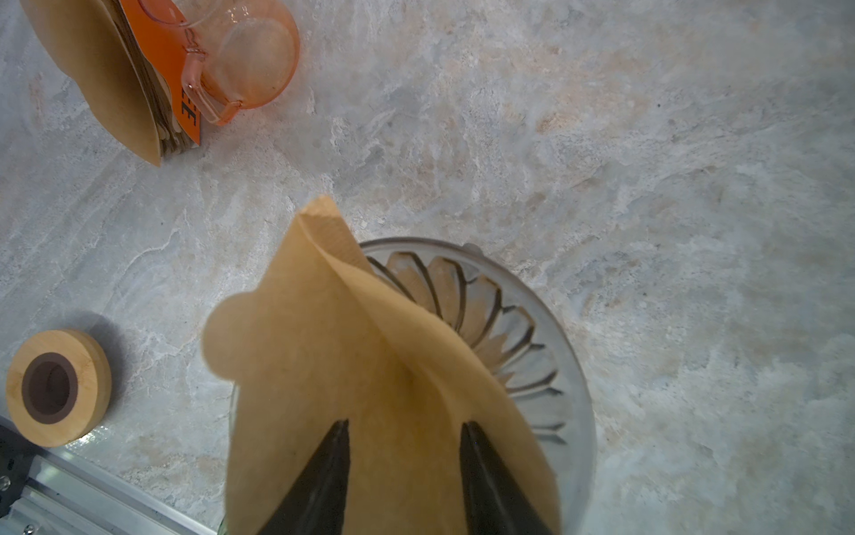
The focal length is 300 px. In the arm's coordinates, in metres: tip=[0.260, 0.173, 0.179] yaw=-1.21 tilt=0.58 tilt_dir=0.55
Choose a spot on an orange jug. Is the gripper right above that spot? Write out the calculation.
Orange jug: pixel (252, 60)
Spot straight below the gripper: (426, 349)
Error right in the picture ≈ -0.167 m
Error up in the picture ≈ 0.262 m
Picture right, in the arm's axes = (cos(yaw), sin(yaw)) = (cos(-1.21), sin(-1.21)) = (0.353, -0.936)
Picture up, in the arm's axes = (-sin(yaw), cos(yaw)) = (0.936, 0.353)
Move = error right × picture right + error up × picture up = -0.167 × (0.353, -0.936) + 0.262 × (0.936, 0.353) = (0.186, 0.249) m
Goal = tip + move = (0.260, 0.173) + (0.186, 0.249) = (0.446, 0.422) m
Length of the move = √(0.186² + 0.249²) = 0.311 m
Lined up (within 0.02 m)? 0.311 ≥ 0.02, so no
